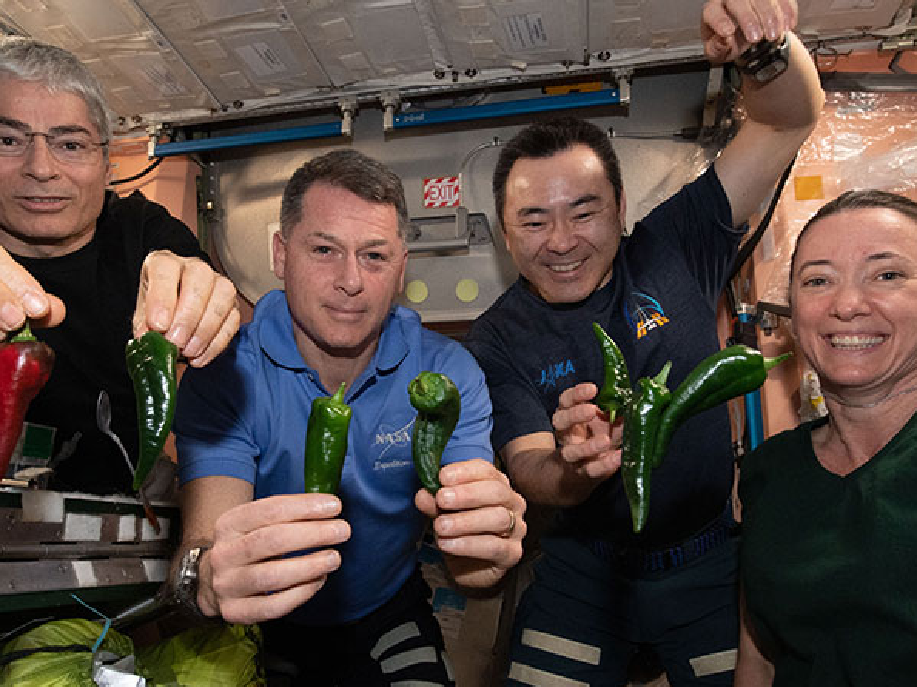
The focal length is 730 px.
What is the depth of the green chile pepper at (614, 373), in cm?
58.3
